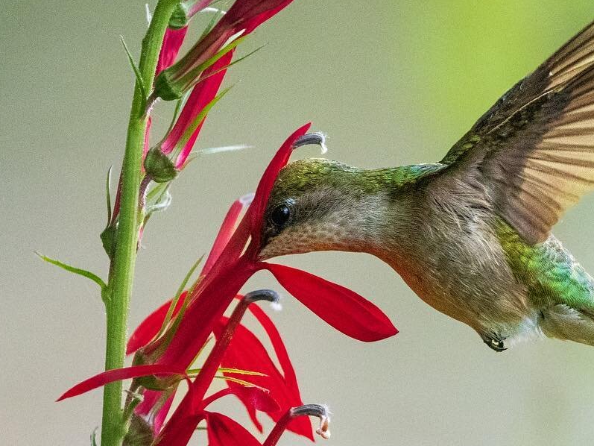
1. Verify: width of the cardinal flower seen at x=239, y=271 > 20 millimeters? Reply YES or NO.
YES
2. Estimate how far the flower bud seen at x=235, y=21 lies from the cardinal flower seen at x=239, y=271 in the physical scene. (Unit: millimetres) Leave out the unit.
36
3. Need depth of the hummingbird seen at x=525, y=179 from the camera. (Unit: millimetres) Leave out the unit.
246
